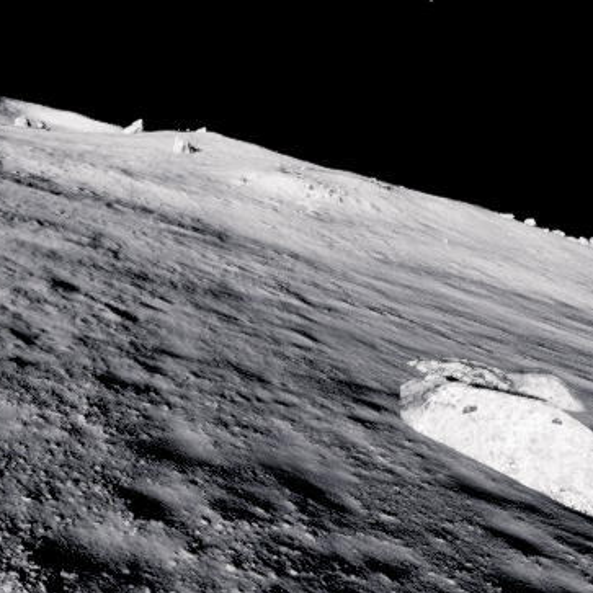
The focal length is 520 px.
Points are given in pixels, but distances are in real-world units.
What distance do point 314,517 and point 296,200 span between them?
5103cm

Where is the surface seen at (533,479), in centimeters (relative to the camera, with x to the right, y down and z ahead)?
(345, 269, 787)

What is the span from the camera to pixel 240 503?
527 centimetres

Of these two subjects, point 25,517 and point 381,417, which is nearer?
point 25,517

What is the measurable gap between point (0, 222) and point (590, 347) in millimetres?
27163

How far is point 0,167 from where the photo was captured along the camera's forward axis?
3601 cm

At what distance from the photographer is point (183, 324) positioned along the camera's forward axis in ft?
39.2

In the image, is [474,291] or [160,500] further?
[474,291]

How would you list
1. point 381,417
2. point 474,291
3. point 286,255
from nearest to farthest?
point 381,417, point 286,255, point 474,291

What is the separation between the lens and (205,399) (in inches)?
314

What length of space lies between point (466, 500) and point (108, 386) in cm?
513

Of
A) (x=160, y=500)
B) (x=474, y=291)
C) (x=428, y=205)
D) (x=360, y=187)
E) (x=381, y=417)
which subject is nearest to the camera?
(x=160, y=500)

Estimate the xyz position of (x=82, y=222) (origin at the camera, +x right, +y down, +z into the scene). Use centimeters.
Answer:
(-941, -321, 2240)

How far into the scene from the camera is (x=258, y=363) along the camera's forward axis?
10.7 meters

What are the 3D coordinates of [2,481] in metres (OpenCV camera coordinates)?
(-2.69, 1.69, 4.59)

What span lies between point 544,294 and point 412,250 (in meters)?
11.0

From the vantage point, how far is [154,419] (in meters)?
6.83

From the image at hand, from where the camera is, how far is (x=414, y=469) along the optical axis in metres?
7.41

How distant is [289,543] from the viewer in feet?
15.7

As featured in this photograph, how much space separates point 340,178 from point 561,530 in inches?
2563

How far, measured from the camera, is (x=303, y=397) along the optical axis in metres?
9.30

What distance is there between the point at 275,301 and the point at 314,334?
10.9ft

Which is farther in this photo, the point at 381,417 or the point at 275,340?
the point at 275,340
